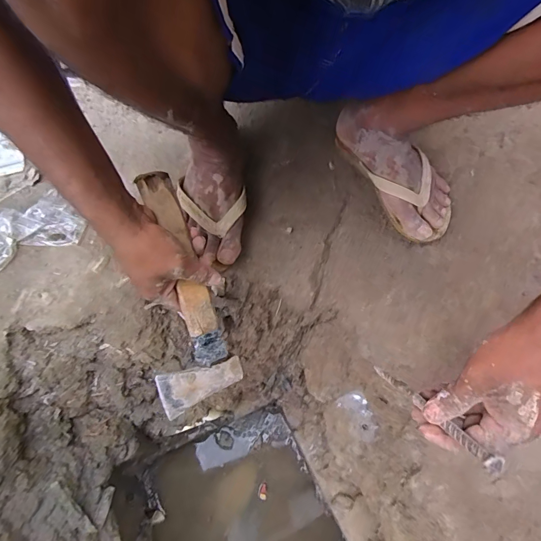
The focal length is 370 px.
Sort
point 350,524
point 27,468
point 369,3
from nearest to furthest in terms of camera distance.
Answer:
point 369,3
point 27,468
point 350,524

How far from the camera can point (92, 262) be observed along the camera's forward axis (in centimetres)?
52.4

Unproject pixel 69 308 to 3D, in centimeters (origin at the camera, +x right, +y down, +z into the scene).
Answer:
(-27.9, 5.3, 50.8)

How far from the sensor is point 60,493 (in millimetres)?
509

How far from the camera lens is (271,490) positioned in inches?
33.78

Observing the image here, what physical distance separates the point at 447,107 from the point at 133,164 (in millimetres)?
454

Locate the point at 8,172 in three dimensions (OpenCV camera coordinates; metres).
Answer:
(-0.407, -0.152, 0.567)

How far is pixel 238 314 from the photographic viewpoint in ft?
1.866

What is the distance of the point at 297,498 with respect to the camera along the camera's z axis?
86.0 centimetres

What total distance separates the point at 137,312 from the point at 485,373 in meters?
0.427

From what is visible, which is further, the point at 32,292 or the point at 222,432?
the point at 222,432

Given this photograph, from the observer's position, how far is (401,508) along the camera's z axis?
50.7 centimetres

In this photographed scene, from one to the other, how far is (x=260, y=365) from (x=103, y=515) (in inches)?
12.21

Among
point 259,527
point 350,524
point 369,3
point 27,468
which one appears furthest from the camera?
point 259,527

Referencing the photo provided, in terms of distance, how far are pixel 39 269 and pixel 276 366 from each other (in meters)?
0.386

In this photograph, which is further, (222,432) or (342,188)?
(222,432)

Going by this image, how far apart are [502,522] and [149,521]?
25.90 inches

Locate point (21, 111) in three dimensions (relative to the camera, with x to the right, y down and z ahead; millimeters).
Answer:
(-207, -132, 304)

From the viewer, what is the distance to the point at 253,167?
1.897 feet

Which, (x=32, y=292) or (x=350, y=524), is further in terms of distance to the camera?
(x=350, y=524)

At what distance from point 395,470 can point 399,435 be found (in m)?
0.066

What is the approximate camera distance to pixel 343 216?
22.27 inches

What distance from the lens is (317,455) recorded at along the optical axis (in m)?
0.607
